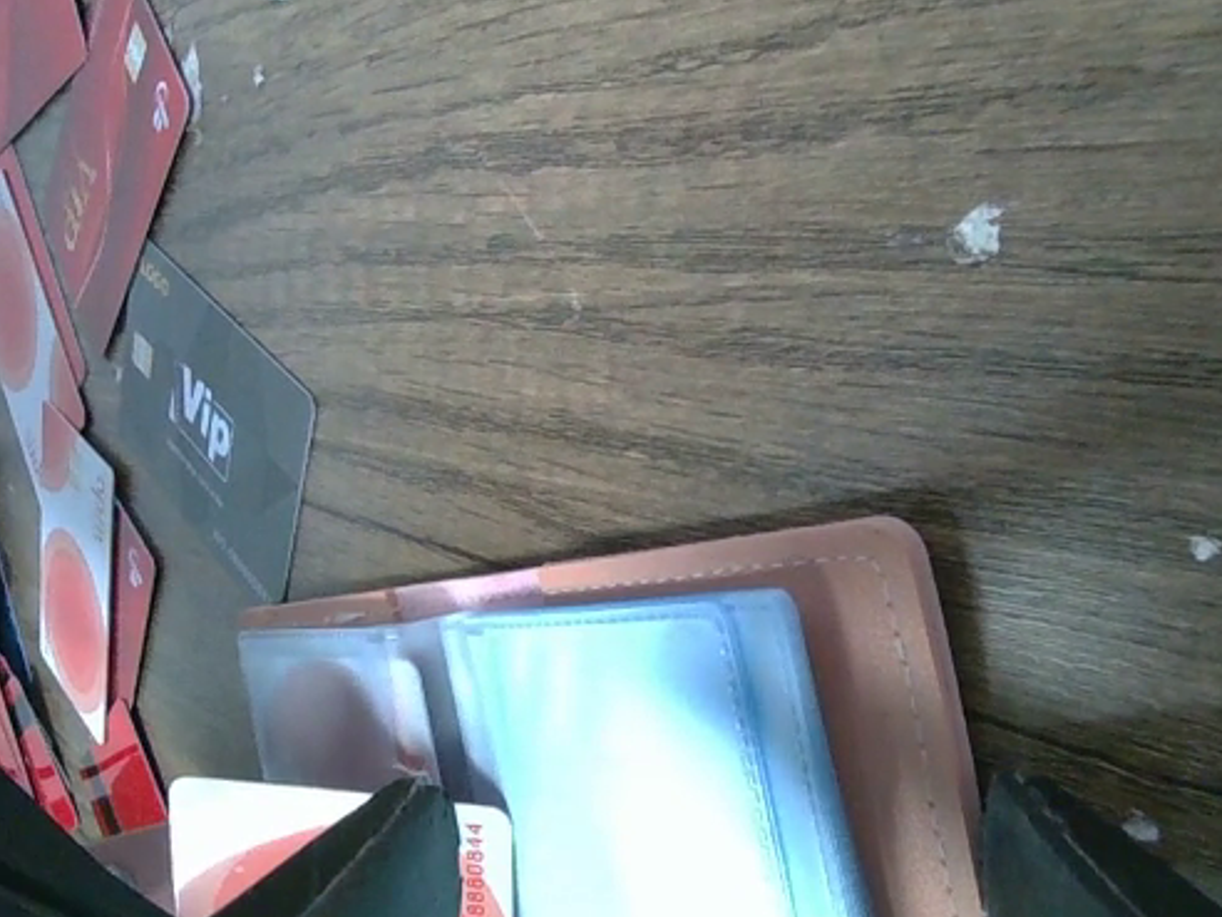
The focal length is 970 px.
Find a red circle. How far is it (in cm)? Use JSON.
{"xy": [6, 274], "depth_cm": 28.4}
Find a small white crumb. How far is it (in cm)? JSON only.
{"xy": [972, 239], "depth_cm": 9.3}
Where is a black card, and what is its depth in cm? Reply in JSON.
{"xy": [217, 418], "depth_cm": 20.5}
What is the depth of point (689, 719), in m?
0.112
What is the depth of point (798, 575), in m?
0.103
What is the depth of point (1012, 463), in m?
0.093
